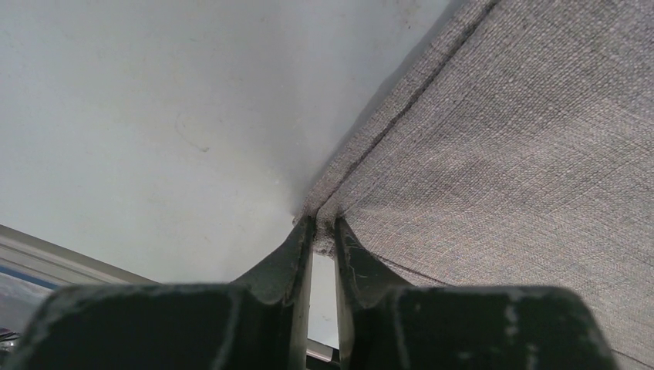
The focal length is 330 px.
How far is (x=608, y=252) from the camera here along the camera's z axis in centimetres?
13.5

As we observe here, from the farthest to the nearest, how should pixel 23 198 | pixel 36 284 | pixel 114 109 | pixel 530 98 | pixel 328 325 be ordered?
1. pixel 36 284
2. pixel 328 325
3. pixel 23 198
4. pixel 114 109
5. pixel 530 98

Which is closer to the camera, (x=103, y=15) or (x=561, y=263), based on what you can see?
(x=103, y=15)

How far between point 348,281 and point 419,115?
0.188 ft

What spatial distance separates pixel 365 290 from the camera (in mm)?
72

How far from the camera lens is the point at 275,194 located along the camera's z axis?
0.15m

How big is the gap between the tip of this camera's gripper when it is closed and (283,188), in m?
0.03

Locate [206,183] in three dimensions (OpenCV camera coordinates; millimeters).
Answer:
(-56, -1, 151)

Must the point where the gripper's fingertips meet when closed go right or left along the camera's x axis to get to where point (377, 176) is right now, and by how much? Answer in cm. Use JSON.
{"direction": "right", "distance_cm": 2.0}

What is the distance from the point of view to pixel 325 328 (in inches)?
9.60

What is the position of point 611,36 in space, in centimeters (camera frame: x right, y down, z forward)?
(7.0, -3.7, 8.2)

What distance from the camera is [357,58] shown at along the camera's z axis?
0.319ft

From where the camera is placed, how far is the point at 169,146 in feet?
0.45

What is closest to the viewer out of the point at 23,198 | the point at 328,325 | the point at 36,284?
the point at 23,198

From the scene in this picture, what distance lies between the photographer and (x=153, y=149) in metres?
0.14

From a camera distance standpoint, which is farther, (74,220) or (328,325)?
(328,325)

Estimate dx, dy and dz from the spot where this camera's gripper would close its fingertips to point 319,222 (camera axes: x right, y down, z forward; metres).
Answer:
(-0.003, -0.001, 0.002)

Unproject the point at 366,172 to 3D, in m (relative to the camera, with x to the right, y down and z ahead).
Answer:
(0.014, -0.005, 0.125)

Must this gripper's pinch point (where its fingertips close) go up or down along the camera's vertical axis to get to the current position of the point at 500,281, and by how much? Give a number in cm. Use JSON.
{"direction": "down", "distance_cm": 2.9}

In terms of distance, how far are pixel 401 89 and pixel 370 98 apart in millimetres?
10

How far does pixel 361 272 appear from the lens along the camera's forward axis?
3.35 inches

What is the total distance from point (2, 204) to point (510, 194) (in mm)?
274

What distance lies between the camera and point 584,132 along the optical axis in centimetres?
10.0

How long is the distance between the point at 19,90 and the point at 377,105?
14.1 centimetres

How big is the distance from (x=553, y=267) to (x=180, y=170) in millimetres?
172

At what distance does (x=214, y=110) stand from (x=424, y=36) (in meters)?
0.08

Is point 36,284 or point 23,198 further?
point 36,284
